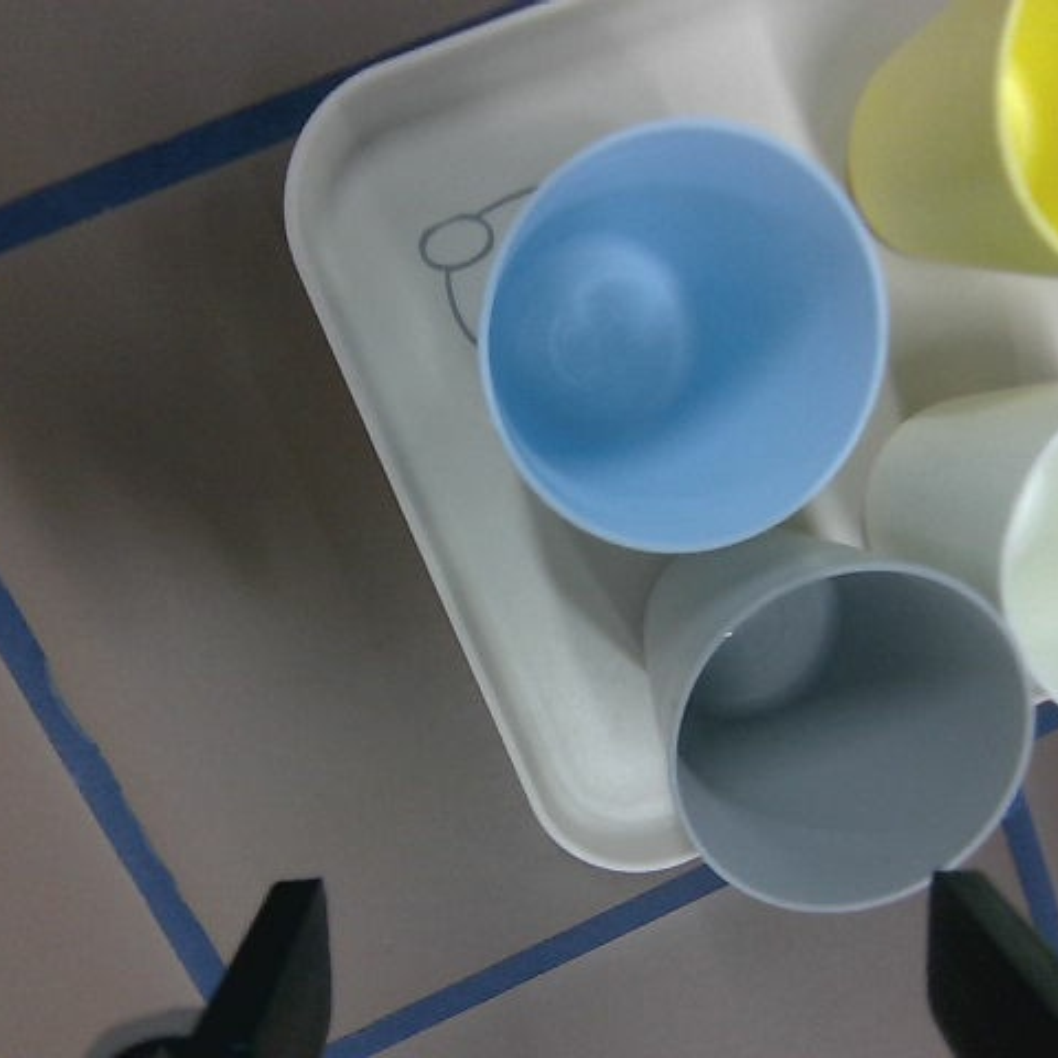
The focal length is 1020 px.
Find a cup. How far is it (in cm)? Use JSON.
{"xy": [682, 325], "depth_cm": 24.2}
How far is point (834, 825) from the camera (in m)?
0.23
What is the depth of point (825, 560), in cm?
21.0
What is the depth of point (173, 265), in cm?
24.4
